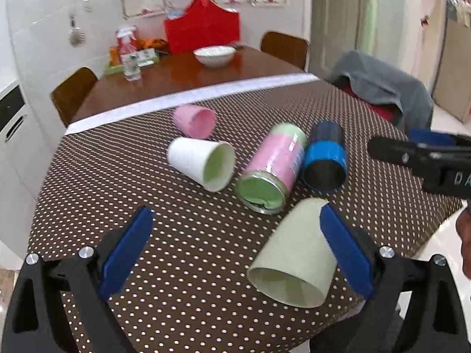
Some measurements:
Question: If motion from the pink cup at column 194, row 121's position to the pink-green canister's position continued one more equal step, would it end up to the right or left of the pink-green canister?
Answer: right

Question: In a re-render with exponential distance fog, which would show weaker contrast, the pink cup at column 194, row 121 or the pink-green canister?
Answer: the pink cup

Question: Splitting the picture with one vertical line so the pink cup at column 194, row 121 and the pink-green canister land on different sides, which side gets the pink-green canister: left or right?
Answer: right

Question: Assuming they are the same real size, which would fill less of this camera's frame, the pink-green canister or the pink cup at column 194, row 121?
Answer: the pink cup

